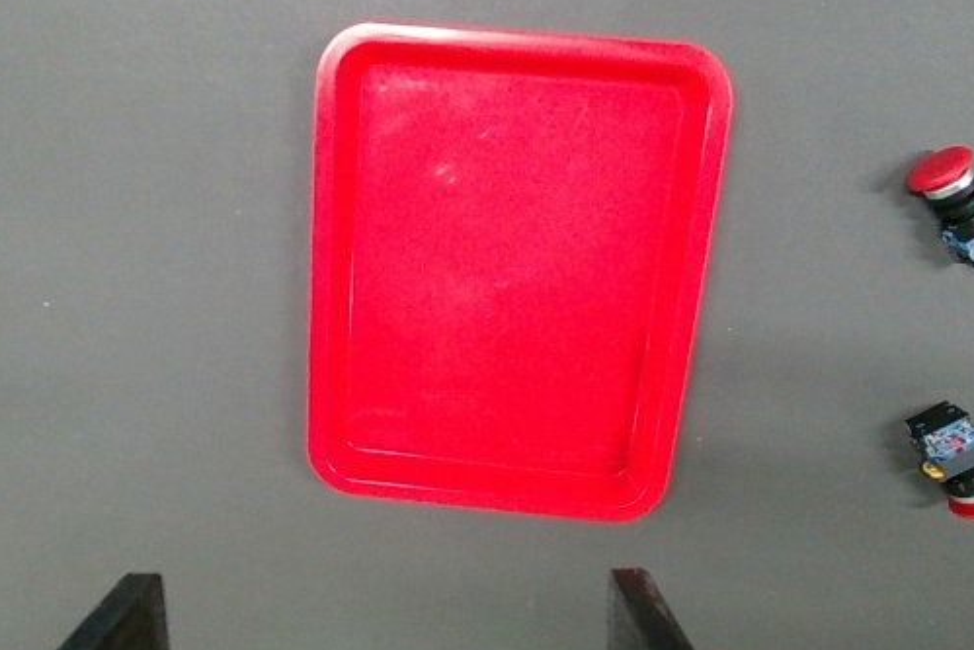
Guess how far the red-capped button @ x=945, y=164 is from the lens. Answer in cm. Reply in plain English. I'd estimate 47.3 centimetres.
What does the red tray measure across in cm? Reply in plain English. It measures about 26.7 centimetres.
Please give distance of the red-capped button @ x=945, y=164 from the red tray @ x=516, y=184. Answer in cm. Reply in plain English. Straight line: 27.0 centimetres.
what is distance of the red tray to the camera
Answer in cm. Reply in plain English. Around 51.7 centimetres.
